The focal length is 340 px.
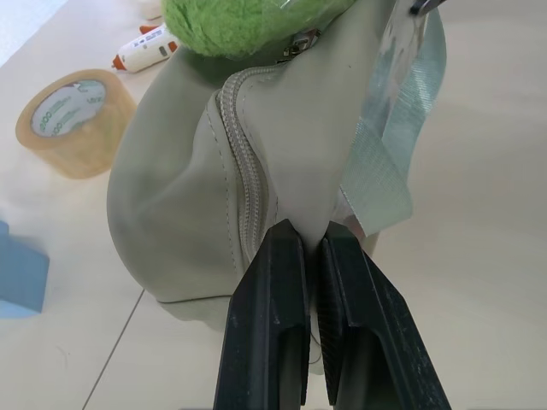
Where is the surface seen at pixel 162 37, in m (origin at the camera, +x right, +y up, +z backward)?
(-0.122, 0.187, -0.365)

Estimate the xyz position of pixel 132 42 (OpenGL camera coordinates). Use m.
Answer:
(-0.157, 0.183, -0.367)

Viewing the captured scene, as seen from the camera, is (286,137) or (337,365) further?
(286,137)

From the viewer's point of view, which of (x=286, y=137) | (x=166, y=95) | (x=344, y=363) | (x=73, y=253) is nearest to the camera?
(x=344, y=363)

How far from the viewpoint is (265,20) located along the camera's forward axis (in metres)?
0.093

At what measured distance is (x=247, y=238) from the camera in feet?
0.373

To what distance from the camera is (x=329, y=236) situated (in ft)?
0.270

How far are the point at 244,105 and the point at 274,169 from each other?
0.075 feet

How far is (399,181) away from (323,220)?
4.8 cm

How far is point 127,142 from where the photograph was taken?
11.6 centimetres

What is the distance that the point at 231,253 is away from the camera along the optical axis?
117mm

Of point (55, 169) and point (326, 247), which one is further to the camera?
point (55, 169)

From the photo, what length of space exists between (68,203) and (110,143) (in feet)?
0.214

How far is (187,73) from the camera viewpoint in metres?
0.121

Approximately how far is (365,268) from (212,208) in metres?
0.054

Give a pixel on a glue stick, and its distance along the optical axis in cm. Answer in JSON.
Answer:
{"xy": [144, 50], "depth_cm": 36.4}

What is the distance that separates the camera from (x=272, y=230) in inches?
3.25

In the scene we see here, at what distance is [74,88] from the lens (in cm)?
32.1
